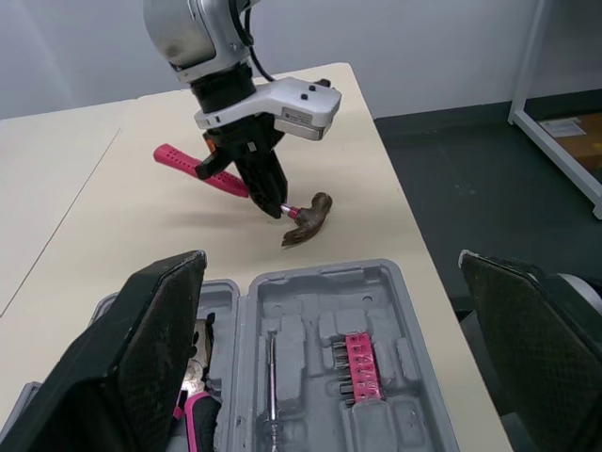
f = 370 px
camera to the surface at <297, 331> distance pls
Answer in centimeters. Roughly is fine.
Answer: 26
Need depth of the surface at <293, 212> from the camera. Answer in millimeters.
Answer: 343
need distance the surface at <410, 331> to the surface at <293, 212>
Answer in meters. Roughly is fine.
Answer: 0.15
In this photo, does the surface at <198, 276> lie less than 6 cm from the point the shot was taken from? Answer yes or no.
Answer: No.
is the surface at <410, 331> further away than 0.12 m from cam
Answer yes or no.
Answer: Yes.
